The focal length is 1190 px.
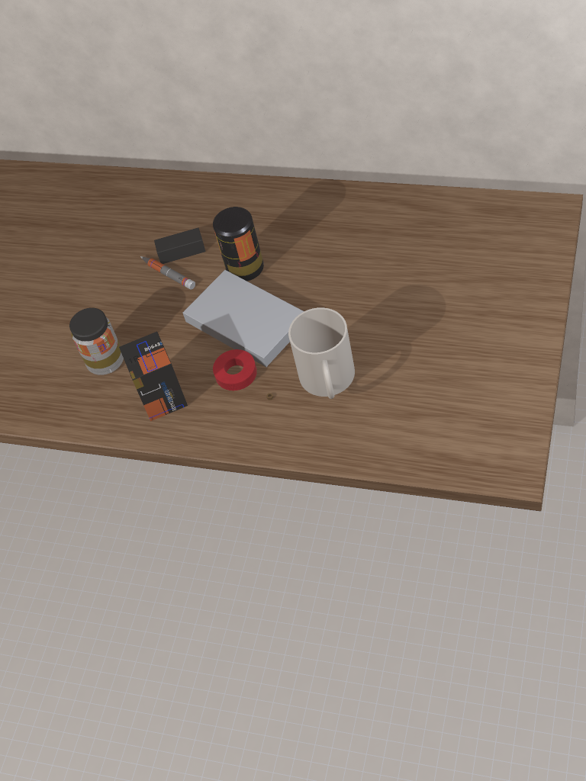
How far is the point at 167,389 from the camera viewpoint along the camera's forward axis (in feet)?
6.054

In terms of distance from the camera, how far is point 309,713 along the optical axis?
241.6cm

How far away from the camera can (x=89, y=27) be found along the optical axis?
206.3 centimetres

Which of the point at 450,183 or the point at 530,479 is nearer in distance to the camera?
the point at 530,479

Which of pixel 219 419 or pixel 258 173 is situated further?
pixel 258 173

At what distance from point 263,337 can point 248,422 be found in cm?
15.1

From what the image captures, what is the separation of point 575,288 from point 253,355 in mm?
755

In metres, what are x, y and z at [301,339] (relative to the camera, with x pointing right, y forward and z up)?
(0.014, 1.863, 0.081)

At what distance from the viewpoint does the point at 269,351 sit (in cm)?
190.2

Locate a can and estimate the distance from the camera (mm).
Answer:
(238, 242), 1948 mm

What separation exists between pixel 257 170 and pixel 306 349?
0.519 m

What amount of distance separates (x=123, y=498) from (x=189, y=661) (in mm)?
453

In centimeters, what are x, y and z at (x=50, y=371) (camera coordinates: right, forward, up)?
(-40.4, 198.0, 3.1)

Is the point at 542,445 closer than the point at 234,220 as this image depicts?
Yes

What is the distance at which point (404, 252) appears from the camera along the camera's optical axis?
201.5 cm

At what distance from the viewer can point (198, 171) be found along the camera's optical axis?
86.83 inches

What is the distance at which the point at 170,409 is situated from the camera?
6.183 ft

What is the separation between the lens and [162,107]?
218.2 centimetres

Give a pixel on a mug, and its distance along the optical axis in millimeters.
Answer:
(325,365), 1780 millimeters
